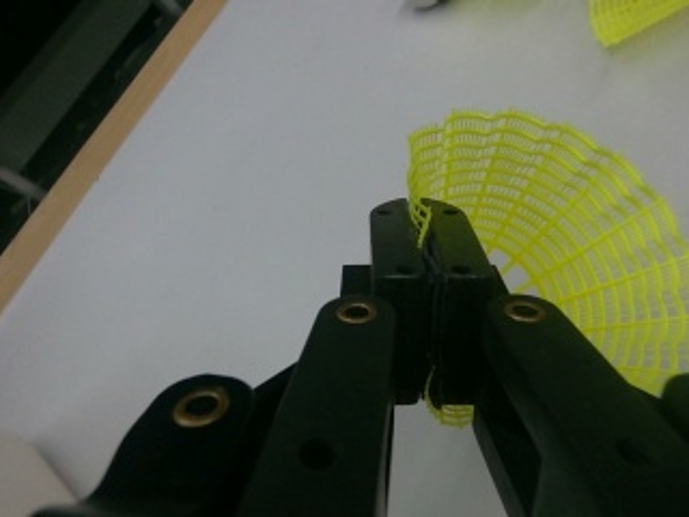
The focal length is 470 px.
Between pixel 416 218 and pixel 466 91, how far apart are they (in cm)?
14.7

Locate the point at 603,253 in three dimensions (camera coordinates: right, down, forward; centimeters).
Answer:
(8.2, -0.2, 14.0)

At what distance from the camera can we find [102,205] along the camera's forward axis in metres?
0.336

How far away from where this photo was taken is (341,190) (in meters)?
0.240

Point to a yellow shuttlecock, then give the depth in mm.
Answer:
[582, 253], 148 mm

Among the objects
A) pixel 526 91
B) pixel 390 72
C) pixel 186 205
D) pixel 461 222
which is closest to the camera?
pixel 461 222

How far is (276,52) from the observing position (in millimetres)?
327

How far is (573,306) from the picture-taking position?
14.8cm

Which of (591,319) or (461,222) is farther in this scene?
(591,319)

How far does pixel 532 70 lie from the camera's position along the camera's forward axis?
219 millimetres

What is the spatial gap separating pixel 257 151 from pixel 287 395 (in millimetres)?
244

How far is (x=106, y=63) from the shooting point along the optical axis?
1.590 metres

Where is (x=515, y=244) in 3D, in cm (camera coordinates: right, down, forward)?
(6.2, -0.5, 16.4)

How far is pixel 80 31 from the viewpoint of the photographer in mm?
1504

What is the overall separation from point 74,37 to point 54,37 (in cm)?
5.1

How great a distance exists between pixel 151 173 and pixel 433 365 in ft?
0.950

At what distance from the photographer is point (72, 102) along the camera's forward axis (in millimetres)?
1530

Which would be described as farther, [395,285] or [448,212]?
[448,212]
